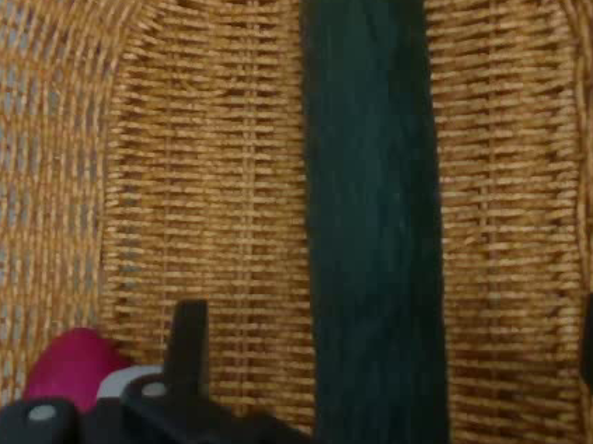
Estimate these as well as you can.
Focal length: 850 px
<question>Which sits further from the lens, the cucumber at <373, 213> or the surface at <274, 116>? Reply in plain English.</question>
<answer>Of the surface at <274, 116> and the cucumber at <373, 213>, the more distant from the viewpoint is the surface at <274, 116>.</answer>
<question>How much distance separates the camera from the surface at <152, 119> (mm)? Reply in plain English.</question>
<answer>From where the picture was taken, the surface at <152, 119> is about 325 millimetres away.</answer>
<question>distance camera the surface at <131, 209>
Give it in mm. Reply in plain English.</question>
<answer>The camera's distance to the surface at <131, 209> comes out to 321 millimetres.</answer>
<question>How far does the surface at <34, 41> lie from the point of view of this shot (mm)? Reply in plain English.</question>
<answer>In this image, the depth of the surface at <34, 41> is roughly 318 millimetres.</answer>
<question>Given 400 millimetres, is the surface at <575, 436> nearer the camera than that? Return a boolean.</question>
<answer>True</answer>
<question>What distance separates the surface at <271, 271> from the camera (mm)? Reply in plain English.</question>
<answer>In camera coordinates, the surface at <271, 271> has a depth of 299 millimetres.</answer>
